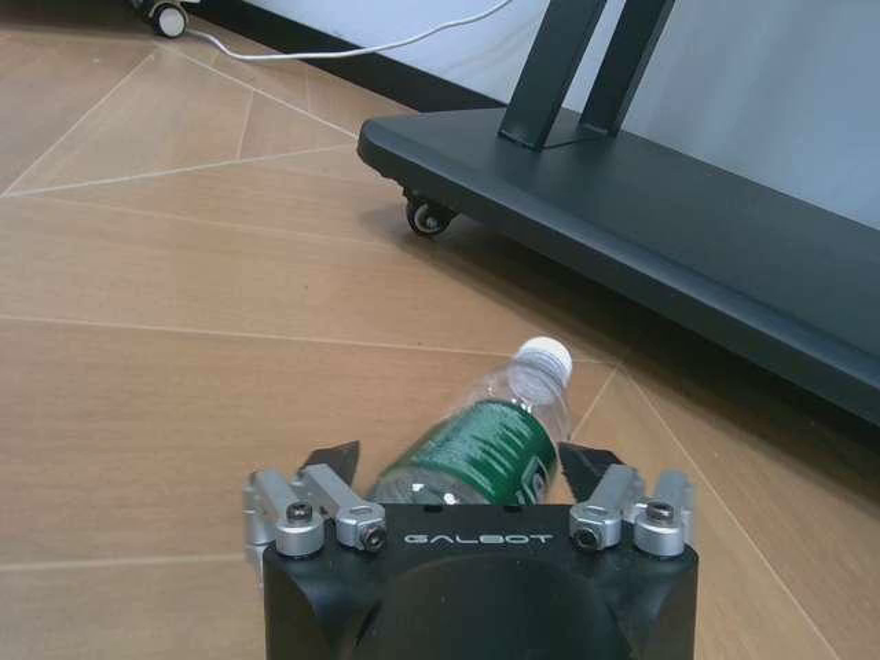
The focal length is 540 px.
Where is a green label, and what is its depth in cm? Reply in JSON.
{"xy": [492, 446], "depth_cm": 20.7}
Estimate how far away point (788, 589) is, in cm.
26.0
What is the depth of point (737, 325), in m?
0.312
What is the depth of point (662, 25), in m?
0.574
